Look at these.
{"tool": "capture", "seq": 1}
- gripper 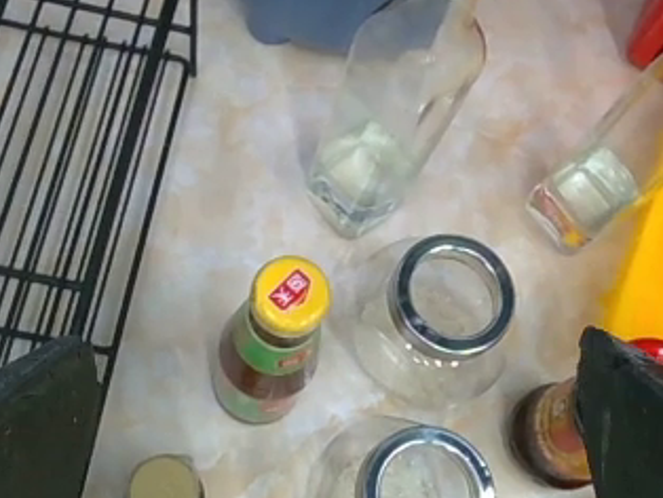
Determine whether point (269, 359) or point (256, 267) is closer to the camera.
point (269, 359)
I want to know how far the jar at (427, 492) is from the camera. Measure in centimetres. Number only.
41.0
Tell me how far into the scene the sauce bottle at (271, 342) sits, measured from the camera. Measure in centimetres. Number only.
36.2
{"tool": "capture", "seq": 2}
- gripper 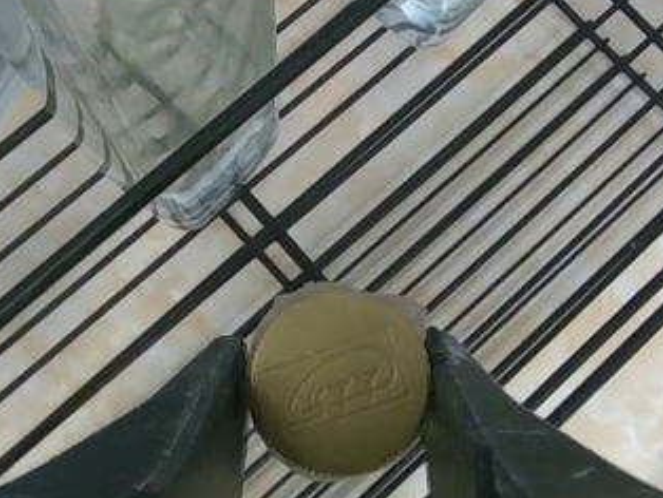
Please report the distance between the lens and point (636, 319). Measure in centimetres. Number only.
42.5
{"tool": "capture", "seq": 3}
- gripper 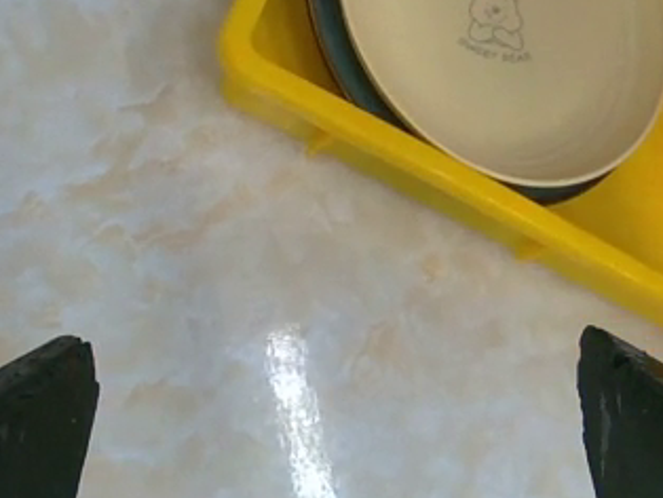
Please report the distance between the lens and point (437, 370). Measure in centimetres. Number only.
40.9
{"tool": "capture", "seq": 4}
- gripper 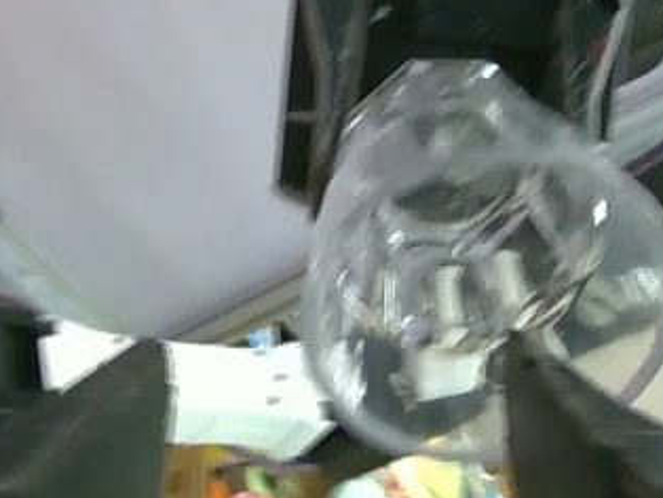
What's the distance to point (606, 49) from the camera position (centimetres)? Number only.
21.4
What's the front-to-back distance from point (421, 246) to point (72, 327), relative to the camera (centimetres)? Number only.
33.0
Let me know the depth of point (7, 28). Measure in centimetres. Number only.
64.9
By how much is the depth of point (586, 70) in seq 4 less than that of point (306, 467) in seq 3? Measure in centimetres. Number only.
16.5
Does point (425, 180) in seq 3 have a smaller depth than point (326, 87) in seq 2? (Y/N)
Y
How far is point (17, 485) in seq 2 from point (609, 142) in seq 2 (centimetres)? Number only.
40.6
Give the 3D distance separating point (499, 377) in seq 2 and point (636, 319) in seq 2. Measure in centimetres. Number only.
7.9
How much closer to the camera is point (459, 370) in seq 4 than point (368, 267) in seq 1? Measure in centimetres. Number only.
40.8
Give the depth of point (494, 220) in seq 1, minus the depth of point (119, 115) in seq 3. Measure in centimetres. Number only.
22.0
